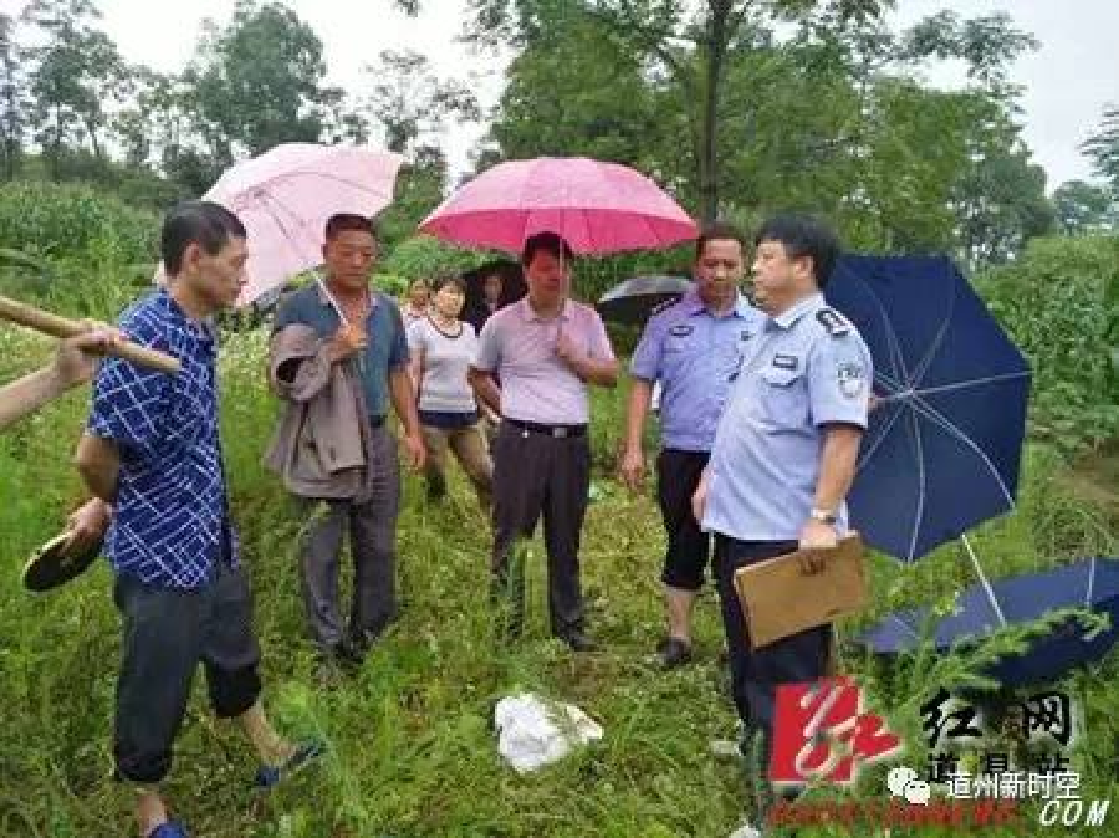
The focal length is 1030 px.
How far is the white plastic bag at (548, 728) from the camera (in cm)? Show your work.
Opposite edges: (494, 731), (604, 731)
True size ≈ 31.8 cm
Apparent size = 604 - 494 = 110 px
Distance from the camera = focal length * true size / apparent size = 1030 * 31.8 / 110 = 297.8 cm
